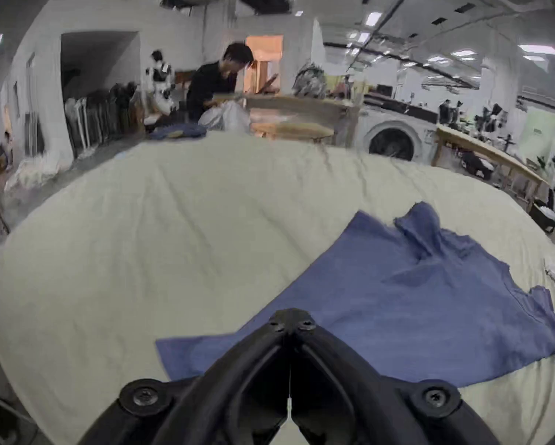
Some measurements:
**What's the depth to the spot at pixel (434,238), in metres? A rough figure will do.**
0.4 m

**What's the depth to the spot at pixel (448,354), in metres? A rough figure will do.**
0.2 m

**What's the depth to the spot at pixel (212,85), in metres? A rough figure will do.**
1.4 m

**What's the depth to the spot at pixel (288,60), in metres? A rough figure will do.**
4.8 m

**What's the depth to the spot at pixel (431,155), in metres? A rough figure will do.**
1.2 m

